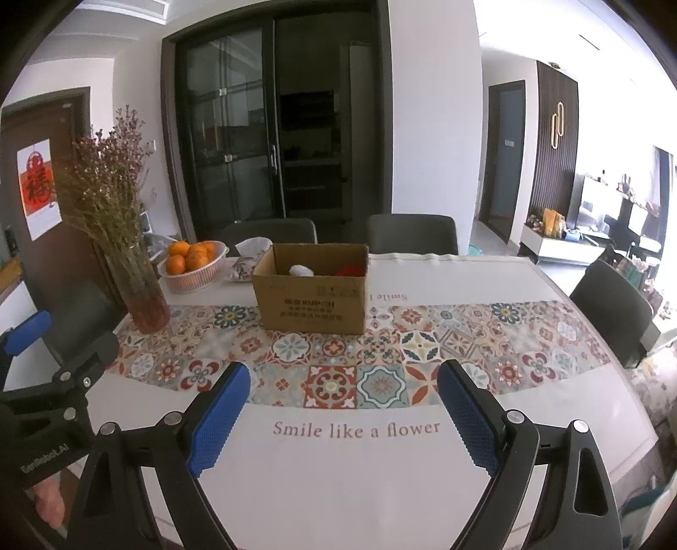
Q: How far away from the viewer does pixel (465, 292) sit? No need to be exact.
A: 70cm
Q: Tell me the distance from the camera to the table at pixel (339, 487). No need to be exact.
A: 30cm
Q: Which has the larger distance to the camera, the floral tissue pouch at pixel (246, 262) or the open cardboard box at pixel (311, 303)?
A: the floral tissue pouch
